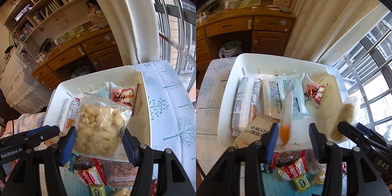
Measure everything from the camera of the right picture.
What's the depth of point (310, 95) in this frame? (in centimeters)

27.9 centimeters, roughly.

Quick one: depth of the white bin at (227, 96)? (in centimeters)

About 17.1 centimeters.

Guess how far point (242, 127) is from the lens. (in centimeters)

Looks like 18.6 centimeters.

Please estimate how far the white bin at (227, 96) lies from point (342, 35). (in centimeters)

My estimate is 41.9 centimeters.

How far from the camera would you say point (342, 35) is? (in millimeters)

I'd estimate 258 millimeters.

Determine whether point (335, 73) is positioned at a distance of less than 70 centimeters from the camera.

yes

